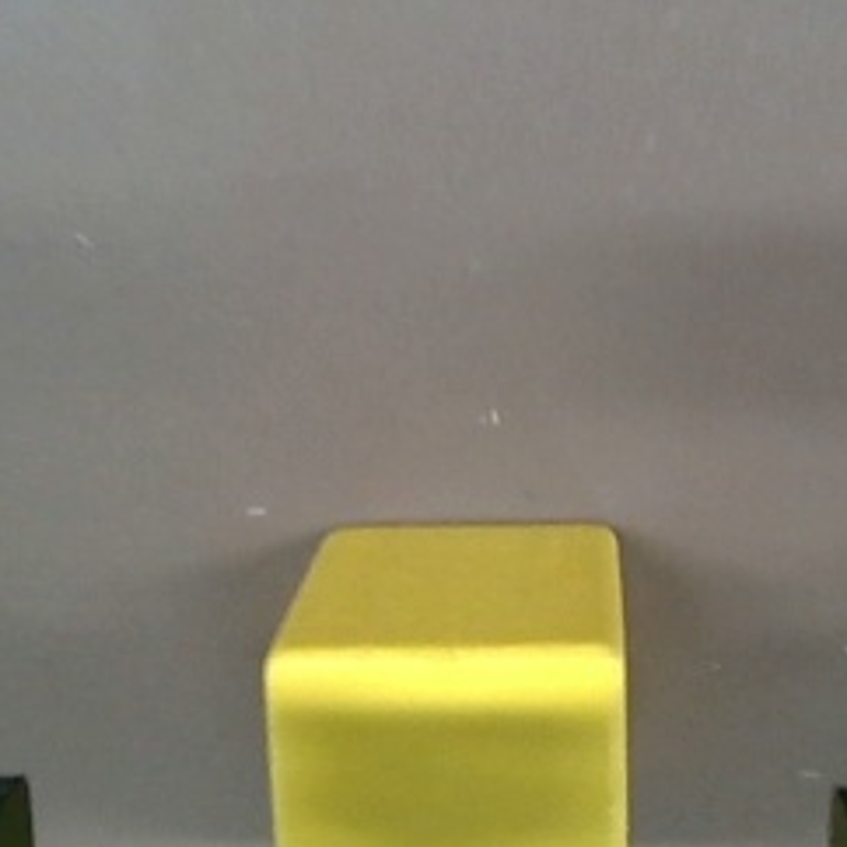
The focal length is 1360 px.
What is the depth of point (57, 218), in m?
0.222
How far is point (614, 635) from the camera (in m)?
0.194
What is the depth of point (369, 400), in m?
0.228
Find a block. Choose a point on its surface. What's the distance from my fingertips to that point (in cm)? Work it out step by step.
Where the fingertips would meet: at (444, 820), depth ~ 16.4 cm
Block: at (449, 656), depth ~ 18.9 cm
Forward = object depth - fingertip depth = 18.9 - 16.4 = 2.5 cm
Right of the fingertips ~ -0.1 cm
Down from the fingertips ~ -1.4 cm
Distance = sqrt(forward**2 + right**2 + down**2) = sqrt(2.5**2 + (-0.1)**2 + (-1.4)**2) = 2.9 cm
